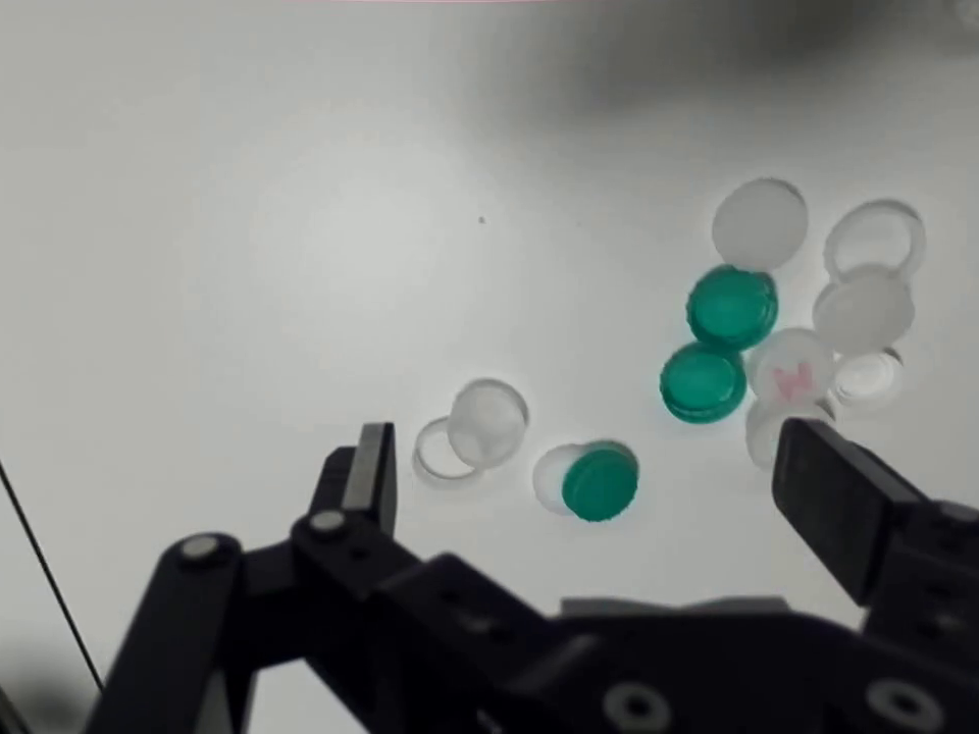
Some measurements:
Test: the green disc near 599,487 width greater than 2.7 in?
No
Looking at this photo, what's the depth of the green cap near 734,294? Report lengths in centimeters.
About 32.9 cm
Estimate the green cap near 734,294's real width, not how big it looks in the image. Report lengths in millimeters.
About 41 mm
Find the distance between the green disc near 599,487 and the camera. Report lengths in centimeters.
About 36.7 cm
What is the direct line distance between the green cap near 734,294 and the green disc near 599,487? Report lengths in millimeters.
About 119 mm
